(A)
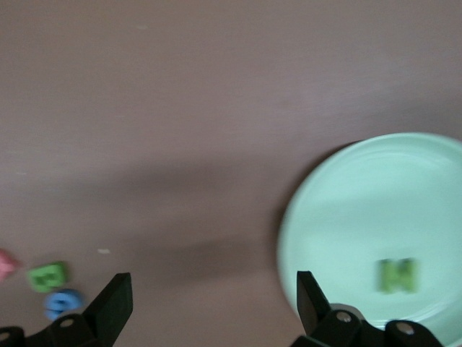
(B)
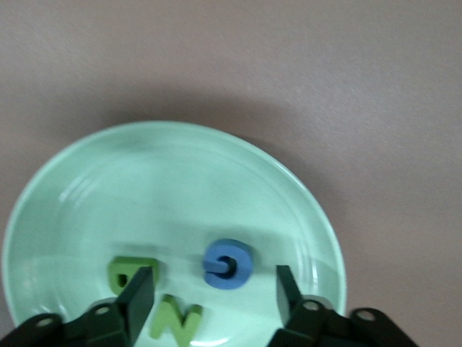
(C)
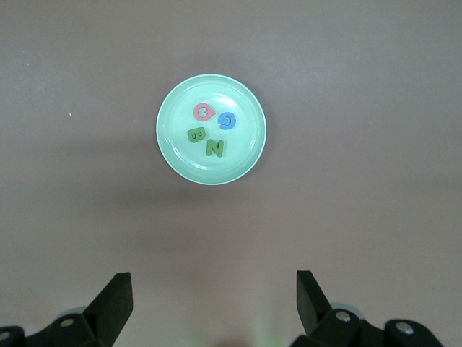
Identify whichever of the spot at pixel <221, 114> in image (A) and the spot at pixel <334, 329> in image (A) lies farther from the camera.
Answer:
the spot at pixel <221, 114> in image (A)
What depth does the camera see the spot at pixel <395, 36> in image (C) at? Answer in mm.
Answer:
483 mm
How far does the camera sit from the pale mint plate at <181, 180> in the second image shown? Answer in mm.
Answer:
167 mm
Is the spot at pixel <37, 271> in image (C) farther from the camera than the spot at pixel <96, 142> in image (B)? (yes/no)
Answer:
yes
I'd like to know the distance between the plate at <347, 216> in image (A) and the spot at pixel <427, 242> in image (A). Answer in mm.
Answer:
77 mm
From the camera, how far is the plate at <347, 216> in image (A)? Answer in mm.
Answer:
253 mm
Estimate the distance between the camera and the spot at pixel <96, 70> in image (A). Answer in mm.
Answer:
252 mm
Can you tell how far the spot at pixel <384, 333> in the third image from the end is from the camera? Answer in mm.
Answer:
99 mm
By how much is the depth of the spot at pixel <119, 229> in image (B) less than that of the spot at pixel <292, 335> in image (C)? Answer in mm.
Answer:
463 mm
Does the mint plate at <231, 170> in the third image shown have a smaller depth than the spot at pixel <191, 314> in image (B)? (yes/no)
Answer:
no
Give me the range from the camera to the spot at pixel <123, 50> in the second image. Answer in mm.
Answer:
158 mm
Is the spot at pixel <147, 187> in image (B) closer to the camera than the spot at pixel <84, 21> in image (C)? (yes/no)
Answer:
yes
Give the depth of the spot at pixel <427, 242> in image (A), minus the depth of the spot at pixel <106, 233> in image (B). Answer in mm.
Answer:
76 mm
